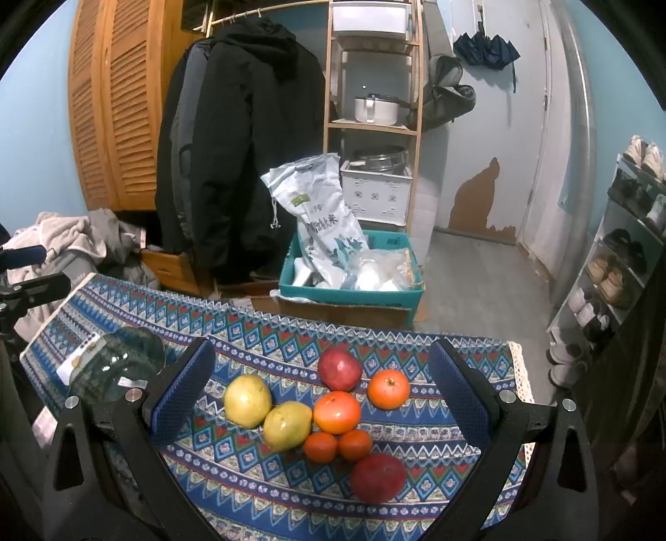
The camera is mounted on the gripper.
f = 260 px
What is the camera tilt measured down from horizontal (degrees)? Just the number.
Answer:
37
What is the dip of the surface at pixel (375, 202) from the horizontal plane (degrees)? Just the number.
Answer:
90
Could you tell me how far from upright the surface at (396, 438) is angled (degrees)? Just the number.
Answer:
90
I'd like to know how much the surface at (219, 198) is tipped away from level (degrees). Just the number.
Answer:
78
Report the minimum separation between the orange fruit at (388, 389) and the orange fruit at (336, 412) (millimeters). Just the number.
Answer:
30
